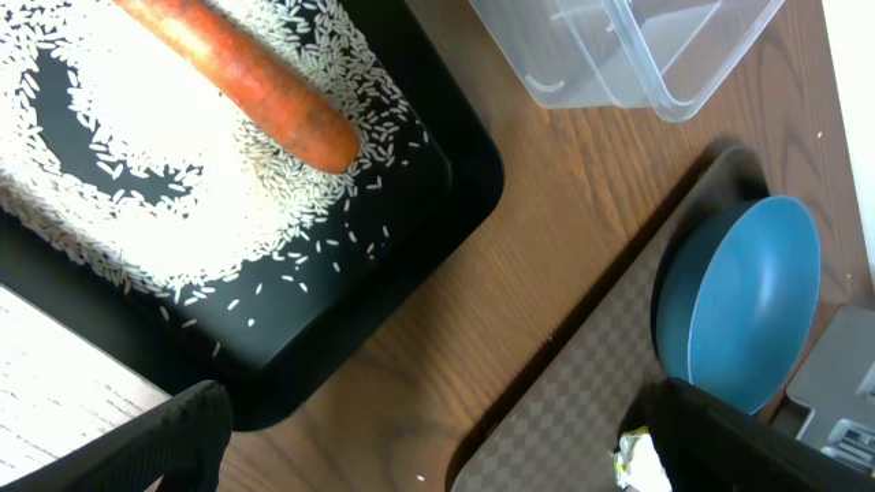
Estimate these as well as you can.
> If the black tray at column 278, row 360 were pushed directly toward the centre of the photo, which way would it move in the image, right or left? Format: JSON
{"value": "right"}
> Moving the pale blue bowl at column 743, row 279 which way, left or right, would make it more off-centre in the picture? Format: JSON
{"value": "right"}
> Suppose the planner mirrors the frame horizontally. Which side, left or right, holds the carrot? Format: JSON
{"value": "right"}
